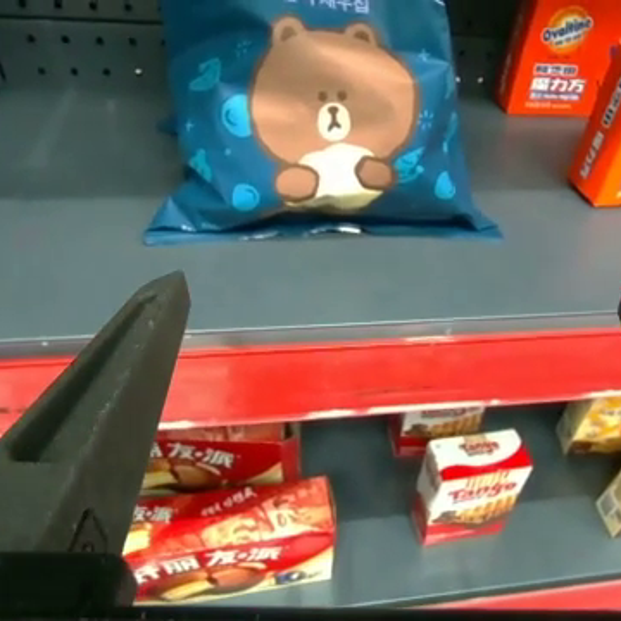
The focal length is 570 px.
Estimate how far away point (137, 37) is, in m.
0.445
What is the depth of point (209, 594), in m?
0.564
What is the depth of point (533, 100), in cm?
51.1
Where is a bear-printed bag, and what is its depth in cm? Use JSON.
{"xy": [314, 119], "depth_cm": 30.2}
